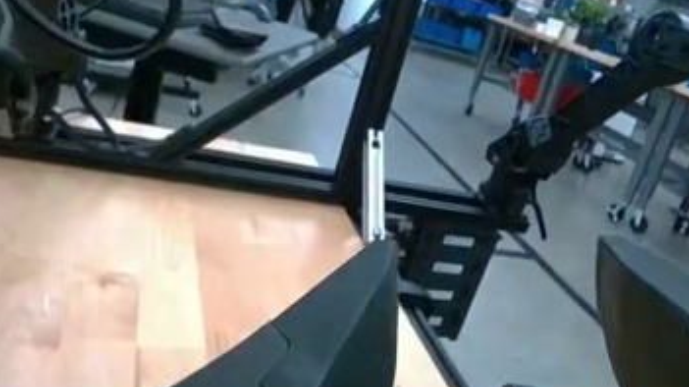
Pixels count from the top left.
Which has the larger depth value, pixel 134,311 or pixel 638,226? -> Pixel 638,226
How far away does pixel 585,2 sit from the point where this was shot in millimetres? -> Roughly 5051 mm
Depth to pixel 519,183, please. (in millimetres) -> Roughly 867 mm
